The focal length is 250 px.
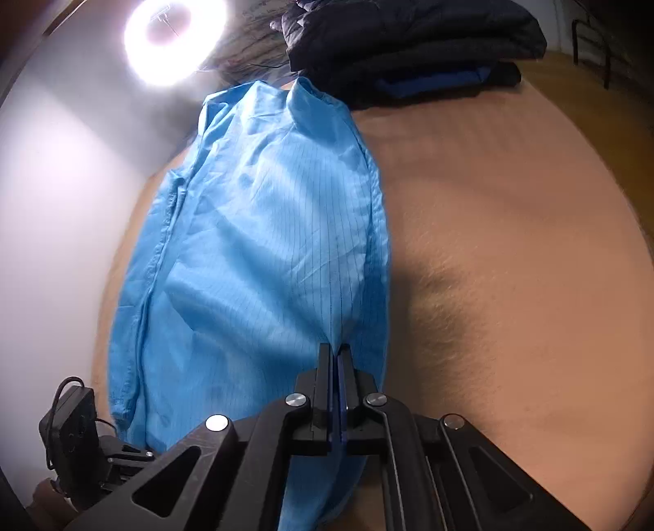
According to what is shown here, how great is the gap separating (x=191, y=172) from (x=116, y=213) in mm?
373

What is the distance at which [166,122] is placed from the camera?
26.55 inches

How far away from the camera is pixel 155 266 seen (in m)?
0.35

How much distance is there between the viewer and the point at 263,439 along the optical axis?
0.06m

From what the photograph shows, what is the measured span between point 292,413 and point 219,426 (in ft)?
0.08

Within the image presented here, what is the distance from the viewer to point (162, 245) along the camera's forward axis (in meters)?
0.37

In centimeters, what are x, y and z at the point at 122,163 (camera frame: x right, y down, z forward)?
(-62.8, -37.1, 53.2)

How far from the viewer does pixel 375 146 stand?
24.1cm

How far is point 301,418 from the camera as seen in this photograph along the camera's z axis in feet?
0.26

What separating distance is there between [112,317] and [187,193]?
0.33 meters

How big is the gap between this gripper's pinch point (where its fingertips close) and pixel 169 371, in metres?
0.23

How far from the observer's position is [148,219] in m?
0.42

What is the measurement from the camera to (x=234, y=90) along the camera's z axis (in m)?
0.44

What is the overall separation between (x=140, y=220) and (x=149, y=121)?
0.44 metres

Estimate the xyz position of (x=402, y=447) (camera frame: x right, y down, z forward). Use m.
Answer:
(0.021, 0.045, 0.058)

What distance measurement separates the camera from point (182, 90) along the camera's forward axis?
28.10 inches

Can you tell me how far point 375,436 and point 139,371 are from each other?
352 millimetres

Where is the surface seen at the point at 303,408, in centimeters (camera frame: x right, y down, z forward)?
(-0.8, 4.2, 7.8)

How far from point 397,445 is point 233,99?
64.8 cm
